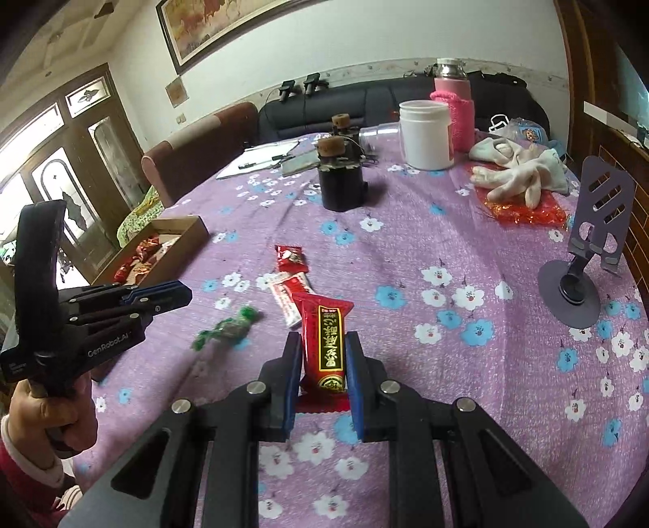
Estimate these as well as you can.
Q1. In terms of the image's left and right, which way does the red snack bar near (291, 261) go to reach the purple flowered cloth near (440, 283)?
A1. right

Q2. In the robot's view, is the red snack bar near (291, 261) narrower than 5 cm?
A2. yes

